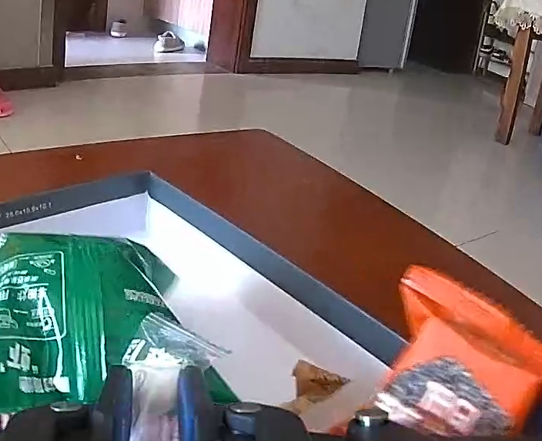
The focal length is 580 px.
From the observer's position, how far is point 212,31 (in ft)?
9.495

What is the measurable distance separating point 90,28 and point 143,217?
11.569 ft

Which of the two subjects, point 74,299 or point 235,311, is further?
point 235,311

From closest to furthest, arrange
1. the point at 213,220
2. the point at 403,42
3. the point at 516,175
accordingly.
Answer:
1. the point at 213,220
2. the point at 516,175
3. the point at 403,42

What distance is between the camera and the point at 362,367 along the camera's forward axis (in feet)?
0.835

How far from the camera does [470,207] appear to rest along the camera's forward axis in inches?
71.85

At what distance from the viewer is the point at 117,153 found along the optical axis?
1.576 feet

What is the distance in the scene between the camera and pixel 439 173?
2061 millimetres

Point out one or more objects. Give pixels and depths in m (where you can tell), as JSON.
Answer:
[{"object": "big green snack bag", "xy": [34, 324], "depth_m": 0.170}, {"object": "shallow grey box", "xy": [19, 217], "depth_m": 0.296}, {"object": "small clear packet", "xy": [157, 378]}]

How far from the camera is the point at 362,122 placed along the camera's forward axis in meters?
2.448

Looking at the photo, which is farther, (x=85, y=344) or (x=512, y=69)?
(x=512, y=69)

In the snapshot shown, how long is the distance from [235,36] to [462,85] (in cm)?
190.7

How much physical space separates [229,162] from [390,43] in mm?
3319

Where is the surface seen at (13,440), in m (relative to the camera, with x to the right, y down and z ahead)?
(-0.041, 0.036, 0.082)

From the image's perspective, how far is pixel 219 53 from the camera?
2.883 metres

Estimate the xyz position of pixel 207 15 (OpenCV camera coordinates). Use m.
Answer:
(-0.330, -1.176, 3.146)

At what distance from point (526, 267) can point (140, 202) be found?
143.1 cm

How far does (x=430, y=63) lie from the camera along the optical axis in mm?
4460
